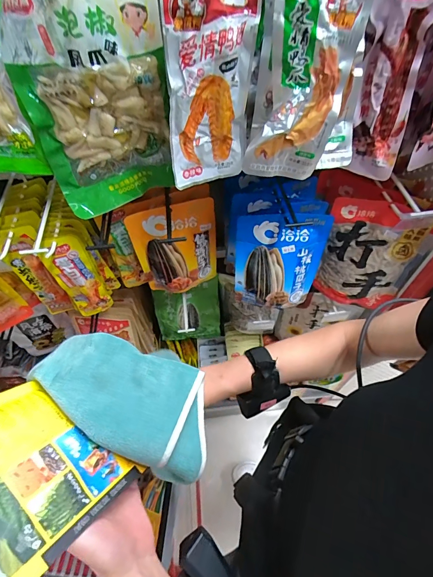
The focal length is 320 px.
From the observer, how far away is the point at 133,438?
0.306 metres

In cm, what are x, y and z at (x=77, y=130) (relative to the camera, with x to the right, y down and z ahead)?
(-17.4, -19.8, 40.5)

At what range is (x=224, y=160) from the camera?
405 millimetres

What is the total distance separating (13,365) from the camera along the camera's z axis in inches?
43.96

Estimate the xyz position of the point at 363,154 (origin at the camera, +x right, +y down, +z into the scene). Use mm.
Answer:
(203, -185, 447)

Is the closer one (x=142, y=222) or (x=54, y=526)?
(x=54, y=526)

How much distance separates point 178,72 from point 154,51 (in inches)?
3.07

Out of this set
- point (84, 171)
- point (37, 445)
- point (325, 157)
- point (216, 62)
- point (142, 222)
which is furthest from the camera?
point (142, 222)

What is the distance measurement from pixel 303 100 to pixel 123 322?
2.136 ft

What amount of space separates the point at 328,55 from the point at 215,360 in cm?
87.5

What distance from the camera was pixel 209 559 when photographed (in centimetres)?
28.7

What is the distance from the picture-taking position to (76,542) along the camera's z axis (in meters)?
0.252

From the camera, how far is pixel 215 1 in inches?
11.41

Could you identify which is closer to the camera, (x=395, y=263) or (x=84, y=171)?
(x=84, y=171)

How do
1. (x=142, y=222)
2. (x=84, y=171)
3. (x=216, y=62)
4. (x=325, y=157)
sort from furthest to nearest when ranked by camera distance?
(x=142, y=222), (x=84, y=171), (x=325, y=157), (x=216, y=62)

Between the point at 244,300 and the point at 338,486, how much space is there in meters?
0.393

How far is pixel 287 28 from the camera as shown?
0.297 meters

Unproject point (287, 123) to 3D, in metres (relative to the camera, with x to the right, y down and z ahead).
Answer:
(0.074, -0.172, 0.338)

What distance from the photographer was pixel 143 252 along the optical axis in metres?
0.612

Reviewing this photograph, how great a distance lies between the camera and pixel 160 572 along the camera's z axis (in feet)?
0.910

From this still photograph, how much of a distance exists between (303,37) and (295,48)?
0.033ft

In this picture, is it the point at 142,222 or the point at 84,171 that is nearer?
the point at 84,171

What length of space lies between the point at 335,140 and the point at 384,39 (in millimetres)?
109
